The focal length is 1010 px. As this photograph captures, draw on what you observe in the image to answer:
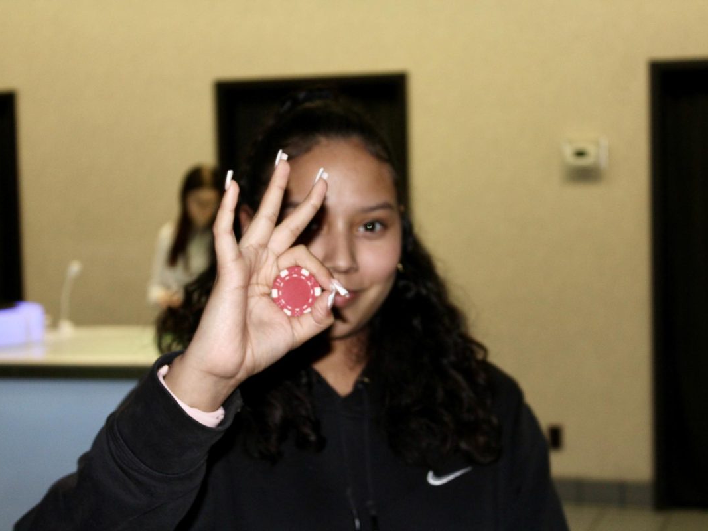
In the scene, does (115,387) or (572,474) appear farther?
(572,474)

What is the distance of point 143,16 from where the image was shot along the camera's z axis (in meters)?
4.98

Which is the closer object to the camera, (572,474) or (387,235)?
(387,235)

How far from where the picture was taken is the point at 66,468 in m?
3.30

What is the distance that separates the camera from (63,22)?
508 centimetres

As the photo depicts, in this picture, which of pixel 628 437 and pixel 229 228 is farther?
pixel 628 437

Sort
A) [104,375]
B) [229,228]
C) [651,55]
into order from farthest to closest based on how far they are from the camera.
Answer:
[651,55], [104,375], [229,228]

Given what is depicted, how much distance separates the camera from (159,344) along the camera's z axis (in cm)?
165

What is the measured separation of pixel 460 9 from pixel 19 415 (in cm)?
264

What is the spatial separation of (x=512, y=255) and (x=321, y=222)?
11.3ft

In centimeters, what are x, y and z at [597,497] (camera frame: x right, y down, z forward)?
(113, 108, 468)

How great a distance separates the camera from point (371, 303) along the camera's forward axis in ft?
4.35

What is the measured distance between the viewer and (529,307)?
183 inches

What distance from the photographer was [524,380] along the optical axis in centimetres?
472

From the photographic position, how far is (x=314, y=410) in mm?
1340

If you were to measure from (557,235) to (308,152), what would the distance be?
11.1ft

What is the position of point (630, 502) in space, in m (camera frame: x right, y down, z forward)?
(1.28, 1.09, 4.65)

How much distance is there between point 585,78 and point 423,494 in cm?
351

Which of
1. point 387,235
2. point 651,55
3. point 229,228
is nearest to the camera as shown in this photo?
point 229,228

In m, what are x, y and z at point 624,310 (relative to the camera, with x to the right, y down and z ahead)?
(1.22, 0.20, 4.56)

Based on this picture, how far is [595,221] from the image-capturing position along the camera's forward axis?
4.53m

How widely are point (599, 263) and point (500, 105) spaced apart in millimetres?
846

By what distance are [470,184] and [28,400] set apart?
2.25m
